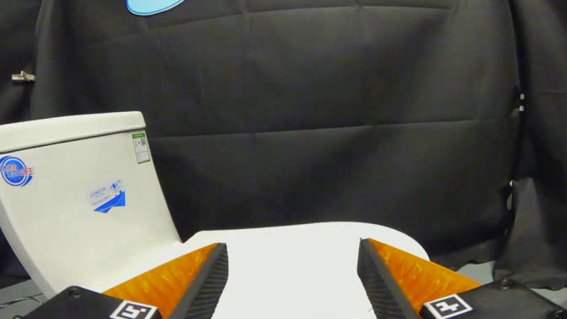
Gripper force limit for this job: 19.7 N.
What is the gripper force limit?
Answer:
The gripper force limit is 19.7 N.
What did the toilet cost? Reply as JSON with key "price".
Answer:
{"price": "can't tell from the photo"}
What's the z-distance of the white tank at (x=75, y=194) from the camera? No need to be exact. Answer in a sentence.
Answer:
Relative to the camera, the white tank at (x=75, y=194) sits at a depth of 35 centimetres.
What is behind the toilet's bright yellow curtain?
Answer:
The curtain behind the toilet is black, not yellow, and what lies behind it can't be seen.
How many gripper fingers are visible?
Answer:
Two gripper fingers are visible.
